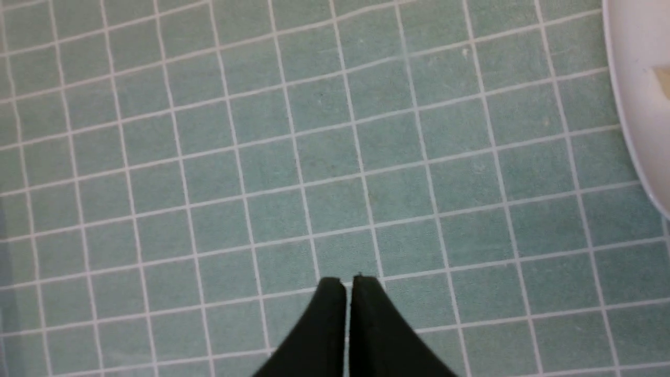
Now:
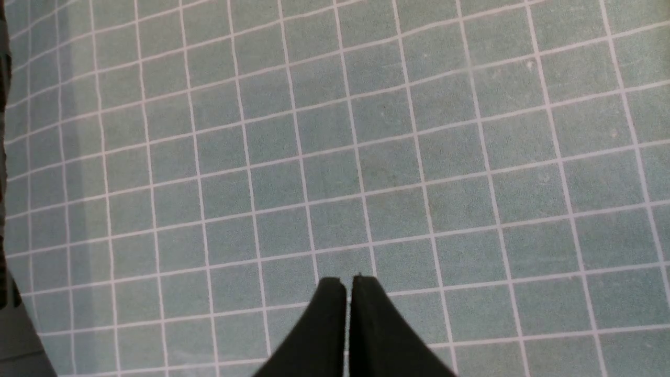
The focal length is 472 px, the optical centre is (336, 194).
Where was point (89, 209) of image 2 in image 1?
[8, 205]
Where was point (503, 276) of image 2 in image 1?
[441, 265]
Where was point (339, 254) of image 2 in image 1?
[279, 247]
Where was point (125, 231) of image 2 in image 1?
[49, 228]
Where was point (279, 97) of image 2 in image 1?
[211, 83]
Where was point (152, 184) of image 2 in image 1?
[76, 177]
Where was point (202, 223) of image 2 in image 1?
[132, 218]
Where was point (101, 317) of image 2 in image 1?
[27, 320]
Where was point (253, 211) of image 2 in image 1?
[187, 205]
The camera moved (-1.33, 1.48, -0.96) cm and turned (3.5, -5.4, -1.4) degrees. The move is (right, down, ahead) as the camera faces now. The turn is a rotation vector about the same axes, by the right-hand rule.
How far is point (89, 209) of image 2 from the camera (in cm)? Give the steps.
Match in image 1: (8, 205)
Lens distortion: small
Corrected for the turn = (8, 205) rotated by (-3.5, 5.4, 1.4) degrees = (69, 225)
Shift in x = 69 - 89 = -20 px
Pixels from centre = 69 - 336 = -267 px
Depth = (focal length · move right - pixels from centre · move ahead) / shift = (472 · (-1.33) - (-267) · (-0.96)) / (-20) = (-627.76 - 256.32) / (-20) = -884.08 / (-20) = 44.2 cm
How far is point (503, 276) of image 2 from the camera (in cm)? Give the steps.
Match in image 1: (441, 265)
Lens distortion: small
Corrected for the turn = (441, 265) rotated by (-3.5, 5.4, 1.4) degrees = (488, 300)
Shift in y = 300 - 276 = 24 px
Pixels from centre = 300 - 194 = 106 px
Depth = (focal length · move down - pixels from centre · move ahead) / shift = (472 · 1.48 - 106 · (-0.96)) / 24 = (698.56 - (-101.76)) / 24 = 800.32 / 24 = 33.3 cm
